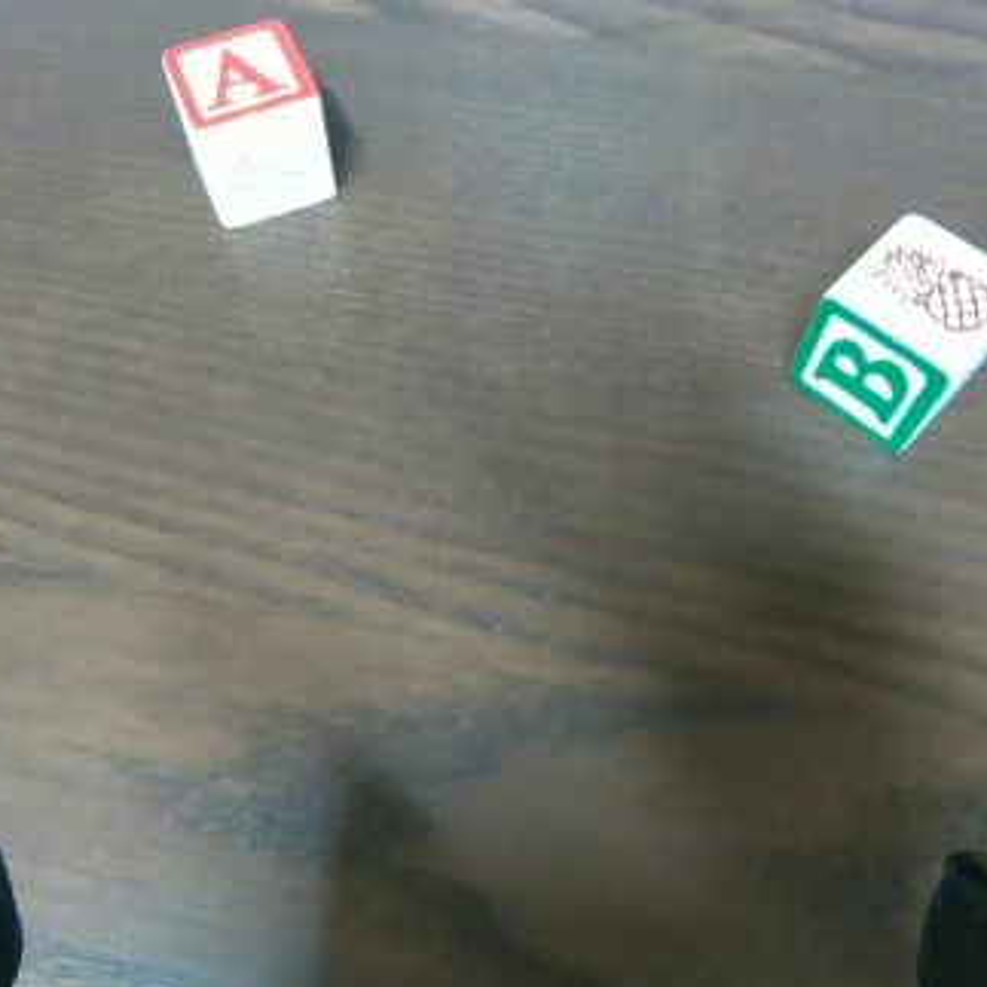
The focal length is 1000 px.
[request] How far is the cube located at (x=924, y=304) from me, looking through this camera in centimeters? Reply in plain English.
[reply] Close to 19.2cm.
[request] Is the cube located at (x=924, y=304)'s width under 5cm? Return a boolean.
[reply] true
